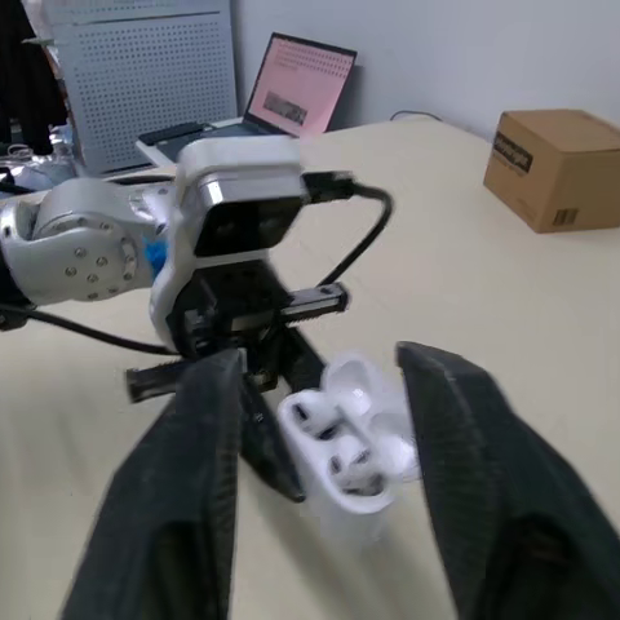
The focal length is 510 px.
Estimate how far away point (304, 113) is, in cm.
114.3
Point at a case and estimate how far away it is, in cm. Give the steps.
Position in the image: (345, 437)
Endpoints: (325, 368), (383, 521)
Span in pixels = √((383 − 325)² + (521 − 368)²) = 164 px
True span ≈ 5.6 cm
Distance = focal length × true span ÷ span in pixels = 510 × 5.6 ÷ 164 = 17.4 cm
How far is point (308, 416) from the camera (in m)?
0.181
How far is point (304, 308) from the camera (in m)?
0.234
